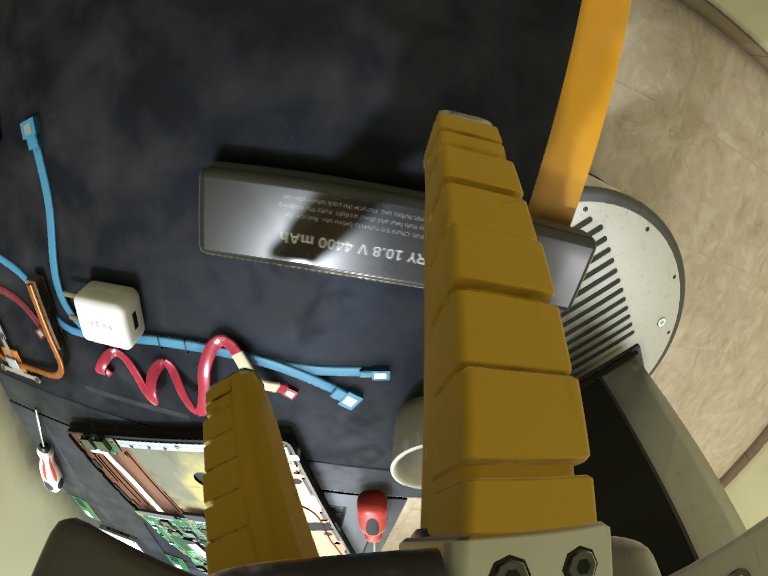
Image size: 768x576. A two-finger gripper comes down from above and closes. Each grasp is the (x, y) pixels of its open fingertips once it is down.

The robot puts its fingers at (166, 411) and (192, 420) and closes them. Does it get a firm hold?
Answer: No

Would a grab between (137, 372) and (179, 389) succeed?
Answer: Yes

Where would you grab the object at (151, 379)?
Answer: [[138, 368], [177, 382]]

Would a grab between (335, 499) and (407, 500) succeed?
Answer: Yes

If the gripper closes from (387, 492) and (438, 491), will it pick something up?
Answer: No

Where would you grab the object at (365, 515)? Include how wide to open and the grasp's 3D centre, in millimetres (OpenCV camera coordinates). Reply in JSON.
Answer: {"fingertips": [[347, 504], [396, 504]], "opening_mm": 45, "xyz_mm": [-11, 200, 318]}

